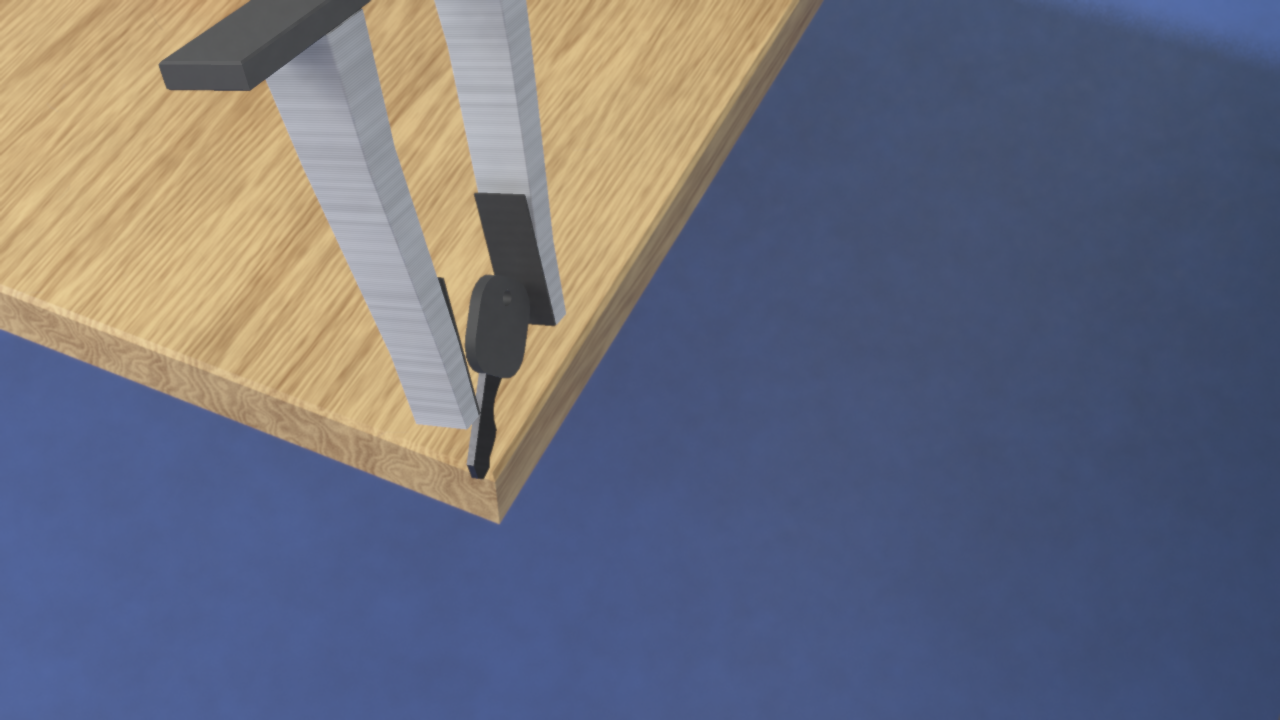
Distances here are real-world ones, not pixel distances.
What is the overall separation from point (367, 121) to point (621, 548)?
3.449 feet

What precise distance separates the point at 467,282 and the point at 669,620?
0.723 m

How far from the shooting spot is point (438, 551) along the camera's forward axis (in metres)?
1.402

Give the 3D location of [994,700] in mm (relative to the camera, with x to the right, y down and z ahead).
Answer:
(258, 248, 1319)

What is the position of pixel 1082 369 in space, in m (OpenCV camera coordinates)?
(0.371, 0.008, 1.518)

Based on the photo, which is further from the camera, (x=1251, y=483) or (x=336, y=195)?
(x=1251, y=483)

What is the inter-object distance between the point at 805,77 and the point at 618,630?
0.642m

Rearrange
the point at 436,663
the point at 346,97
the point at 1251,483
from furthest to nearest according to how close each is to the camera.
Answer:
the point at 1251,483 > the point at 436,663 > the point at 346,97

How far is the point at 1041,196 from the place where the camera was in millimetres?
1648

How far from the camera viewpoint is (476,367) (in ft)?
1.424

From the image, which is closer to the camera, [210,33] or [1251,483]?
[210,33]

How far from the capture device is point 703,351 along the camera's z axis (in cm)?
153.1

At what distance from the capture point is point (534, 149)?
0.436 m

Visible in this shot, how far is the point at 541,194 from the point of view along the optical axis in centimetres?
44.2

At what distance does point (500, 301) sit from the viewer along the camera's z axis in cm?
44.0

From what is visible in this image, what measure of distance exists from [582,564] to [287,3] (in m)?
1.061

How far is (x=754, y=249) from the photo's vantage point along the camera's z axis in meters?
1.606

